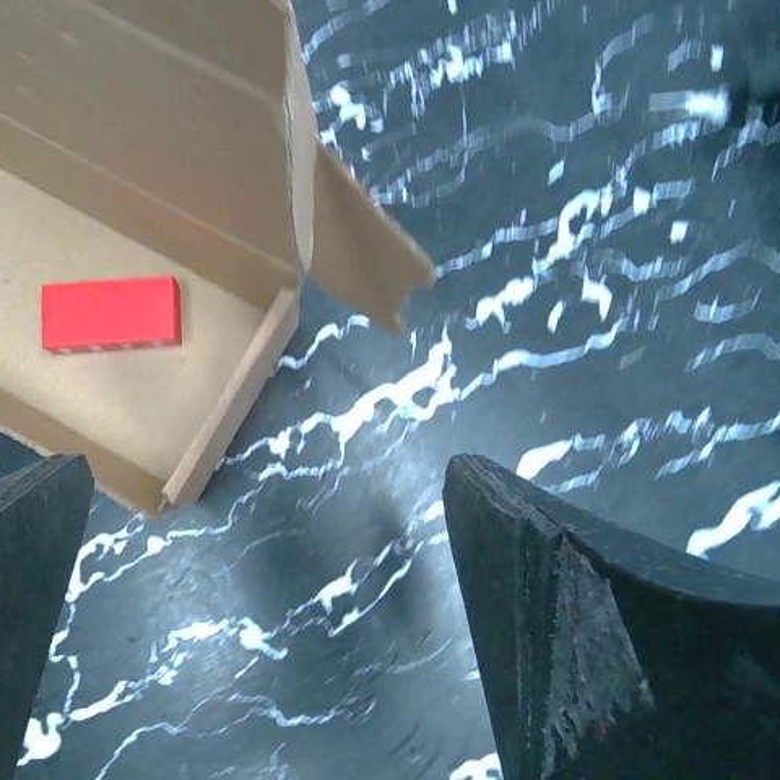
**After the wrist spins the camera 180 degrees about its viewing axis, where does the red block at x=117, y=312 appear, right or left?**
right

**For someone standing in front of the camera and facing it, is the box at x=73, y=138 to their left or right?**
right

**Would tapping the red block at x=117, y=312 from the left move it closer to the middle of the image?**
yes

